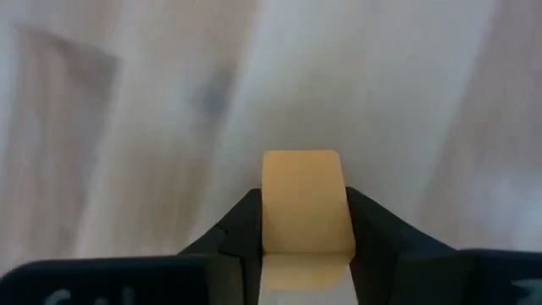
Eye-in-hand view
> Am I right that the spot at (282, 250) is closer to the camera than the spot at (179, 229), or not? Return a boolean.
True
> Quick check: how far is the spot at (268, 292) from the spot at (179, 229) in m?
0.047m
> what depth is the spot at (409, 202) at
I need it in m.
0.115m
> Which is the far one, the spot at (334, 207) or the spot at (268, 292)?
The spot at (268, 292)
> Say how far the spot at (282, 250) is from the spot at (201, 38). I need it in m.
0.083m
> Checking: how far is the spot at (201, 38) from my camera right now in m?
0.105m
